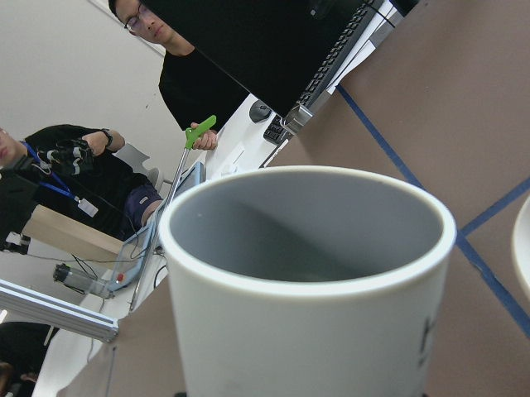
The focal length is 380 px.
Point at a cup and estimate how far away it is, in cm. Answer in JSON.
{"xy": [308, 269], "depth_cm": 15.8}
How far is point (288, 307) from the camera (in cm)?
8.4
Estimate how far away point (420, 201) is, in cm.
12.3
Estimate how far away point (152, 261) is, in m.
1.325
